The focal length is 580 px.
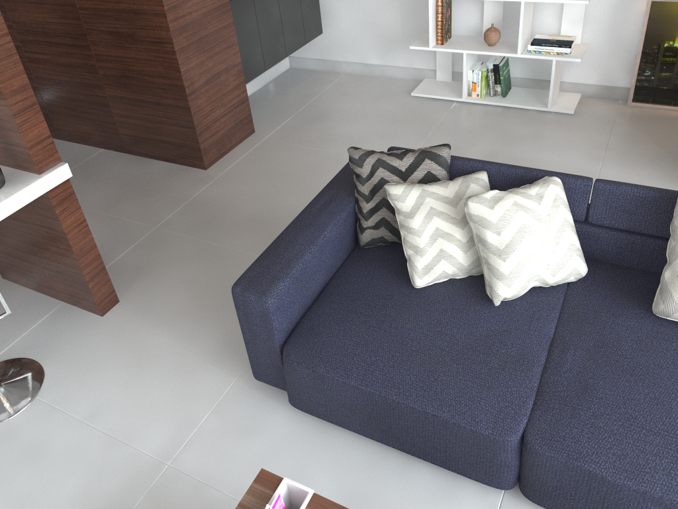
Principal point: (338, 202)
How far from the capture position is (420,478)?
1890 millimetres

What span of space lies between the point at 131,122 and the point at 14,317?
154cm

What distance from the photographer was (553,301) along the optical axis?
6.78 ft

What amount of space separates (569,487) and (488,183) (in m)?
1.07

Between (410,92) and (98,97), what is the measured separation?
7.27 ft

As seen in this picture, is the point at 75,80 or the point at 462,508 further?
the point at 75,80

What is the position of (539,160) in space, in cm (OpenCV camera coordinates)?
(118, -24, 344)

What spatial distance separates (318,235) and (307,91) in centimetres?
267

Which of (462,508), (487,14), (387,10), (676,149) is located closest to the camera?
(462,508)

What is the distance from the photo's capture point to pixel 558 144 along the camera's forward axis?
358cm

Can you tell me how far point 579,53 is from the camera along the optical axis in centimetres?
375

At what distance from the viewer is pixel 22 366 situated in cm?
245

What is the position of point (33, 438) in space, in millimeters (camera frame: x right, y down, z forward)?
(-1131, 873, 2165)

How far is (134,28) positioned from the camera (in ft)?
11.0

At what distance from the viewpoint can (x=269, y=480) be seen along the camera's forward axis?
1.57 metres

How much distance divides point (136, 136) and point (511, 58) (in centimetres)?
267

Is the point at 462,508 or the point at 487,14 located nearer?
the point at 462,508

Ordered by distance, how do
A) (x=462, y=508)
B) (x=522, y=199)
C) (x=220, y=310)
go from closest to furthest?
1. (x=462, y=508)
2. (x=522, y=199)
3. (x=220, y=310)

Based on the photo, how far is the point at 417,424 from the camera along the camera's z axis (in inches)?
71.3

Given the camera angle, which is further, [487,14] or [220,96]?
[487,14]

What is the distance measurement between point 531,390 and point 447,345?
29cm

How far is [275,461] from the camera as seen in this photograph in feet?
6.53

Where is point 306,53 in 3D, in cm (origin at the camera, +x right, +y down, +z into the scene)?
(-28, -127, 499)
